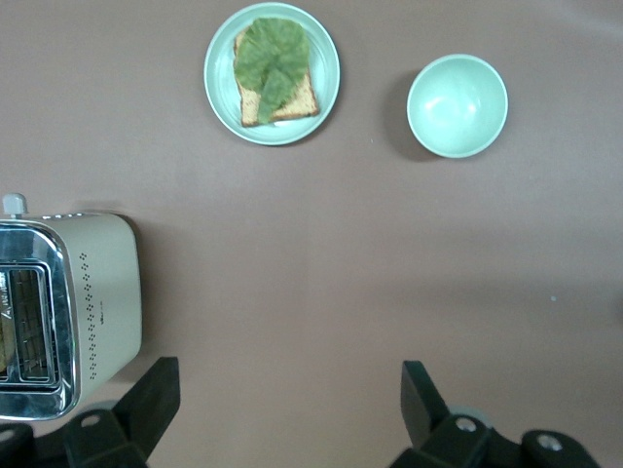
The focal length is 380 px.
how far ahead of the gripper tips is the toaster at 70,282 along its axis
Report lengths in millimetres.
283 millimetres

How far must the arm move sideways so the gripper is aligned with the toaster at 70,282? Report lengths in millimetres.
Left 283 millimetres

